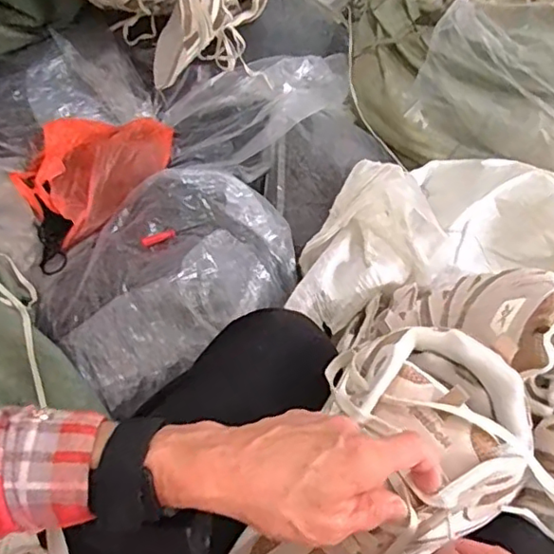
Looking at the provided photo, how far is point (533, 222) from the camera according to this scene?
86.3 cm

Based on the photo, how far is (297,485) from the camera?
0.303 meters

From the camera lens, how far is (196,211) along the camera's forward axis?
0.855 meters

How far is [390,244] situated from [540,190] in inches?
9.41

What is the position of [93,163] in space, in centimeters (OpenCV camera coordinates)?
(-30.7, -19.0, 93.7)

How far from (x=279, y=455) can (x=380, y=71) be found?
3.083ft

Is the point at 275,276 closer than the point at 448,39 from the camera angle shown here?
Yes

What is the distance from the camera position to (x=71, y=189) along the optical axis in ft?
3.024

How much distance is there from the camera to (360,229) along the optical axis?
873mm

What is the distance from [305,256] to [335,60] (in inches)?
18.06

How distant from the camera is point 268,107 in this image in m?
0.994

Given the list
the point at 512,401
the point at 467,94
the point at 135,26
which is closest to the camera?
the point at 512,401

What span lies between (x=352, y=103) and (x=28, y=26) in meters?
0.658

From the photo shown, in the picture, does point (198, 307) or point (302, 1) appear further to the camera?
point (302, 1)

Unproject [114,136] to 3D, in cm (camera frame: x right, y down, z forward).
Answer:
(-28.2, -24.5, 96.8)

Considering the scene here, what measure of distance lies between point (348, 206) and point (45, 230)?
0.482m

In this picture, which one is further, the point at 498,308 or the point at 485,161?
the point at 485,161

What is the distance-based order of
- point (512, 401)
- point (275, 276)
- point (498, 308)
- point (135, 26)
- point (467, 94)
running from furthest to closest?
point (135, 26) → point (467, 94) → point (275, 276) → point (498, 308) → point (512, 401)

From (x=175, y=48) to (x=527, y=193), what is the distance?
0.627m

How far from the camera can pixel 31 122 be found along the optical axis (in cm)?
97.0

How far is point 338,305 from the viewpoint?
0.817 meters

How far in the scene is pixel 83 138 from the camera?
968mm

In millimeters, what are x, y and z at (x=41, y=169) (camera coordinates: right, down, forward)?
(-393, -180, 931)
